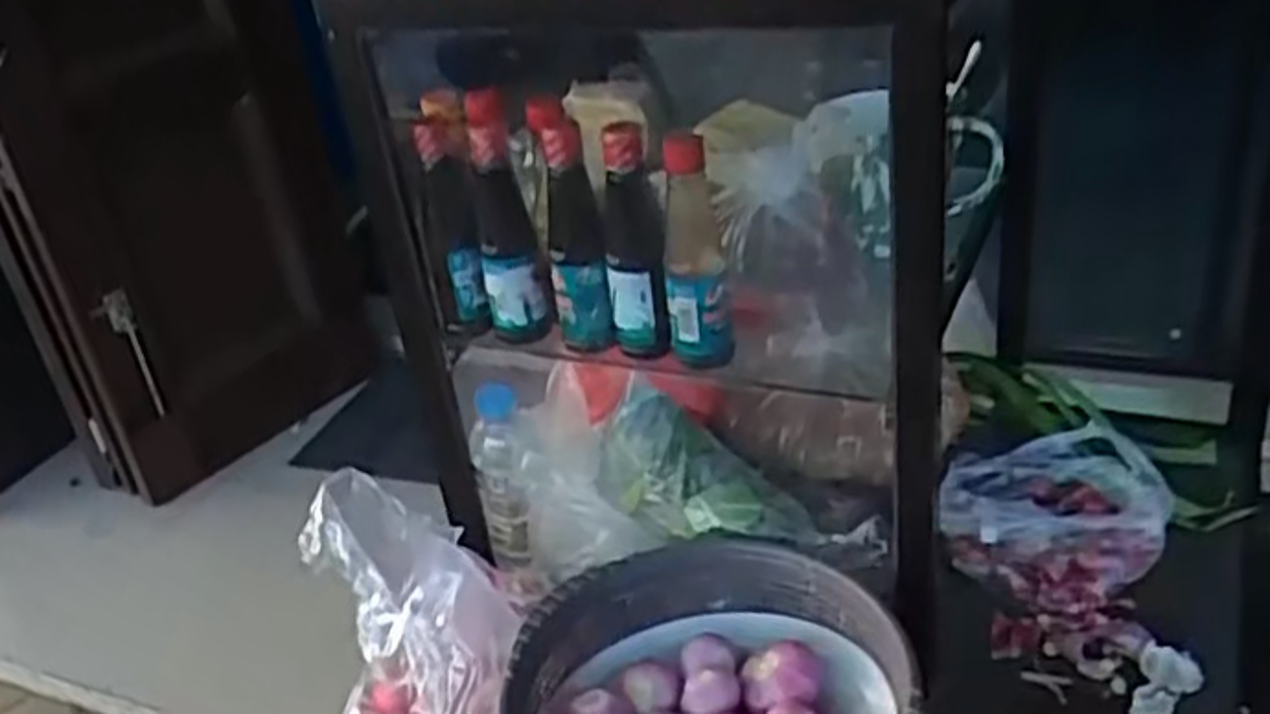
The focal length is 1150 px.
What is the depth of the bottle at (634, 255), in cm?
74.5
